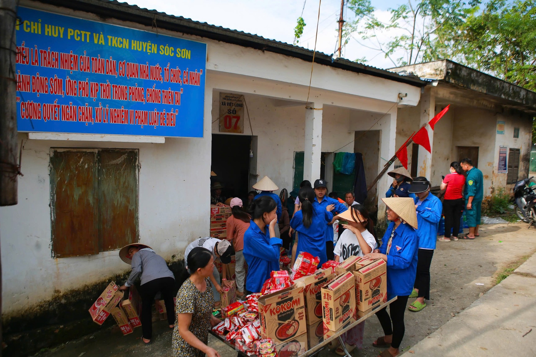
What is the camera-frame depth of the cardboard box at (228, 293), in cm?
422.7
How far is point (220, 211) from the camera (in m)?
6.113
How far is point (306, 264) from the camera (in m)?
3.537
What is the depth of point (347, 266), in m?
3.248
